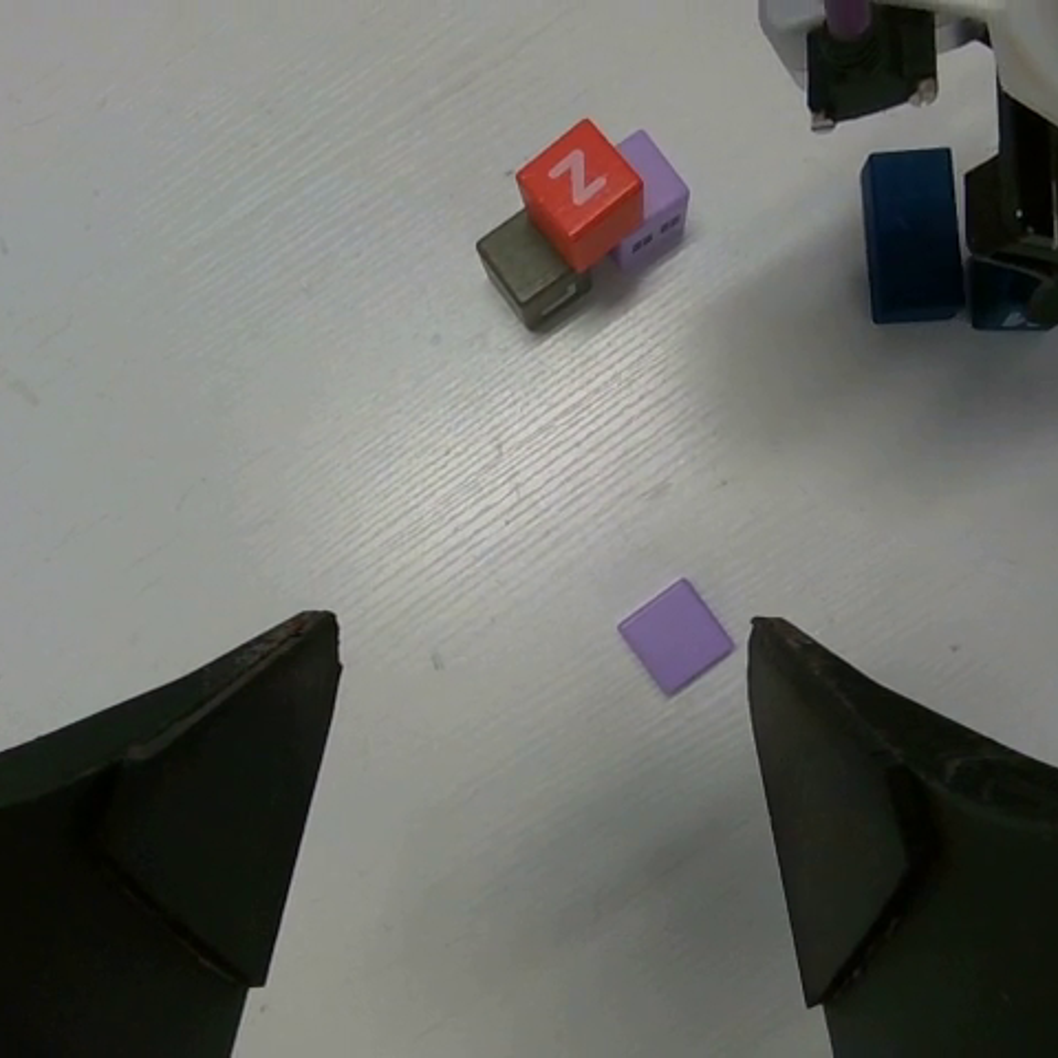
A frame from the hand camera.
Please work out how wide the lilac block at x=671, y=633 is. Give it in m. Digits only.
0.031
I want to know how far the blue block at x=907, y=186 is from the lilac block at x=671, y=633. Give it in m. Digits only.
0.181
